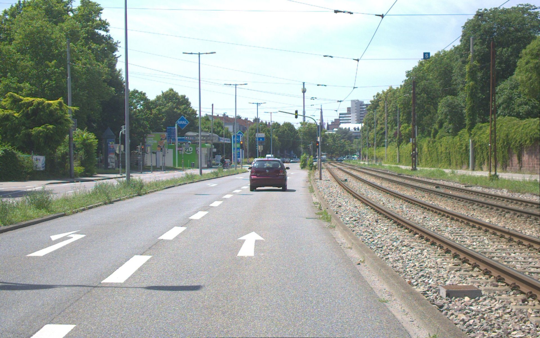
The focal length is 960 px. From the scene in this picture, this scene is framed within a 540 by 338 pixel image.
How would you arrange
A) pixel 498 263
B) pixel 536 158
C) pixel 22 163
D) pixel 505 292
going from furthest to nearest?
pixel 22 163
pixel 536 158
pixel 498 263
pixel 505 292

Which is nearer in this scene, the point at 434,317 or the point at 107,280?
the point at 434,317

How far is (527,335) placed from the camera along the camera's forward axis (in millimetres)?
7637

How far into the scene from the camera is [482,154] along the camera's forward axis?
247ft

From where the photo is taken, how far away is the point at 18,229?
19.2m

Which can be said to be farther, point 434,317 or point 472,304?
point 472,304

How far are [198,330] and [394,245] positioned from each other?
8.04 meters

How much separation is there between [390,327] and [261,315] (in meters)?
1.31

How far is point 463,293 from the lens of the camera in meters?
9.38

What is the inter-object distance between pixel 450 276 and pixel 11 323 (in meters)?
5.19

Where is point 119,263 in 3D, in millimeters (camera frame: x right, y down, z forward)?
(-2025, 1323, 13084)

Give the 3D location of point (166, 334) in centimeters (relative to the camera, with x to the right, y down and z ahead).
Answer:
(-83, 137, 788)

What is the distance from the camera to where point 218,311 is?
359 inches

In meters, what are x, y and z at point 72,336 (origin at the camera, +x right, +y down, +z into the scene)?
(-1.57, 1.36, 7.75)

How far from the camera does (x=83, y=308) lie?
9209mm

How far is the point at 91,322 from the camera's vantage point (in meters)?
8.50

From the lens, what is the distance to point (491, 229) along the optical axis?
741 inches

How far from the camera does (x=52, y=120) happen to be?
72385 mm

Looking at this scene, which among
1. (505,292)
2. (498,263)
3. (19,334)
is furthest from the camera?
(498,263)

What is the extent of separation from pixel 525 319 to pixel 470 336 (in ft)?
3.22

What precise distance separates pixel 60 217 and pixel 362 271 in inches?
475

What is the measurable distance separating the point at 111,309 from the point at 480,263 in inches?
203

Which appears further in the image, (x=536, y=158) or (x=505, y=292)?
(x=536, y=158)
